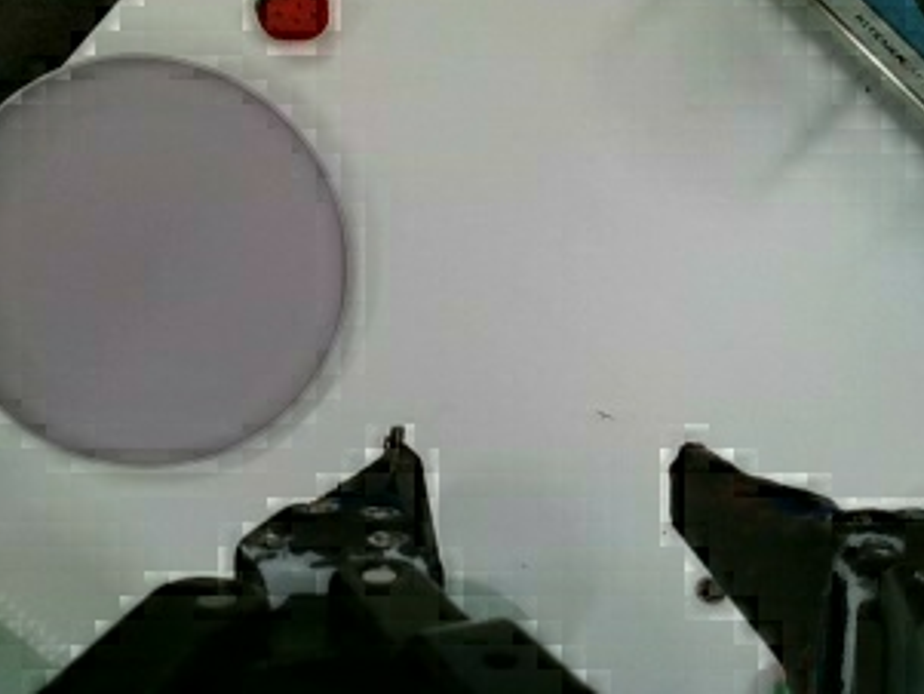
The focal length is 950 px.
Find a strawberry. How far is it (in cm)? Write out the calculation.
Position in the image: (293, 7)
Edges: (256, 4), (326, 4)
Apparent size = 326 - 256 = 70 px
Actual size ≈ 4.1 cm
Distance from the camera = focal length * actual size / apparent size = 950 * 4.1 / 70 = 55.6 cm
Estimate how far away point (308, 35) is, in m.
0.548
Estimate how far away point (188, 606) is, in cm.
10.4
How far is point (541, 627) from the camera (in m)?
0.559
